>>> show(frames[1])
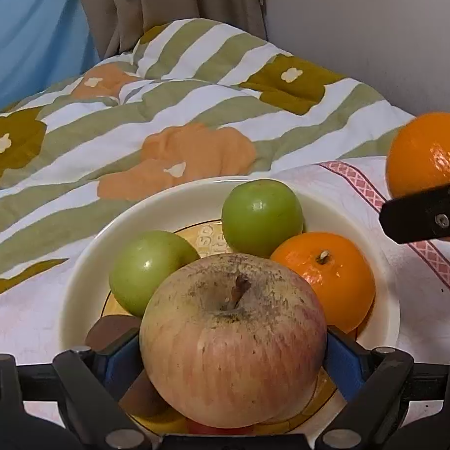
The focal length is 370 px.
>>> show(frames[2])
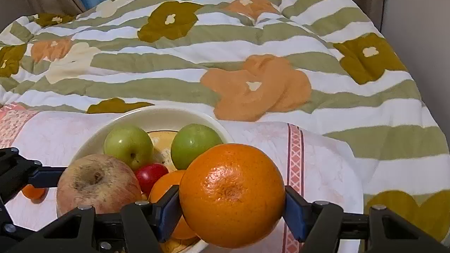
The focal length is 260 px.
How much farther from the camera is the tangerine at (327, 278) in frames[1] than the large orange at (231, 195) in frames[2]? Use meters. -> 0.065 meters
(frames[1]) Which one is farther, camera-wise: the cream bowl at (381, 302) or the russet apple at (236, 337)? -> the cream bowl
